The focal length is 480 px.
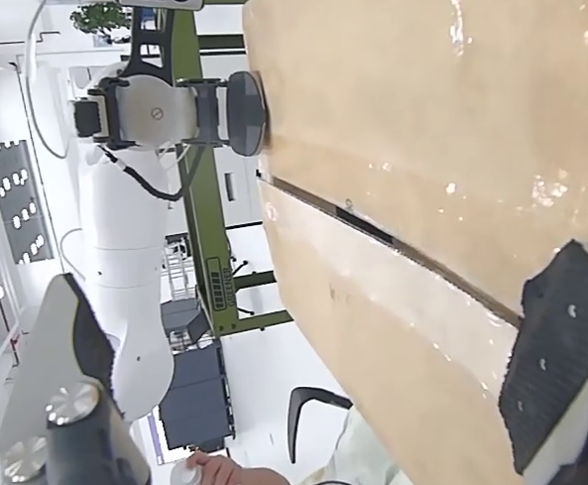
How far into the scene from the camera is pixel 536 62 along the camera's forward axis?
0.303 feet

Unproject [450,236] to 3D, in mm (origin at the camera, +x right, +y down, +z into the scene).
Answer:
(47, -1, 139)

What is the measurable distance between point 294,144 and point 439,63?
0.534 feet

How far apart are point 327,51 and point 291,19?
2.02 inches

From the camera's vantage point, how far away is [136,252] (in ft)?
1.67

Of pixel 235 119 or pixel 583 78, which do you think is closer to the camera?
pixel 583 78

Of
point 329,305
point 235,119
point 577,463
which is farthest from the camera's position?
point 235,119

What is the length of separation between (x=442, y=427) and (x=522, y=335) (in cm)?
10.1

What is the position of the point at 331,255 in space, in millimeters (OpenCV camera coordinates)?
(20, 8, 256)

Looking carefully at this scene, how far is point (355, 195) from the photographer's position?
0.681 ft

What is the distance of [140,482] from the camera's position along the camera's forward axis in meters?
0.07

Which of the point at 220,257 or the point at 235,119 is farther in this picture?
the point at 220,257

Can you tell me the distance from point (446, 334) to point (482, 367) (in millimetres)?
18

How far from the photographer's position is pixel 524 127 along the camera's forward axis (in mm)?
100

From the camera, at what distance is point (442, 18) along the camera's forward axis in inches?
4.71

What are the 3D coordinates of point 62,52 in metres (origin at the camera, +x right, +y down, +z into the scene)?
(-2.918, -2.389, 6.212)

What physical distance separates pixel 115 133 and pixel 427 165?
0.26m

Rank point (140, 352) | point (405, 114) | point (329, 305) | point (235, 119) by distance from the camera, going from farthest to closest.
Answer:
point (140, 352), point (235, 119), point (329, 305), point (405, 114)

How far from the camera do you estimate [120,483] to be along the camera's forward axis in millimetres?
70

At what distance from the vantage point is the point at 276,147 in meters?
0.33

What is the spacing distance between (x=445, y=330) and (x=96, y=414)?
0.368ft

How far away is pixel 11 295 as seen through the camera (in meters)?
7.20
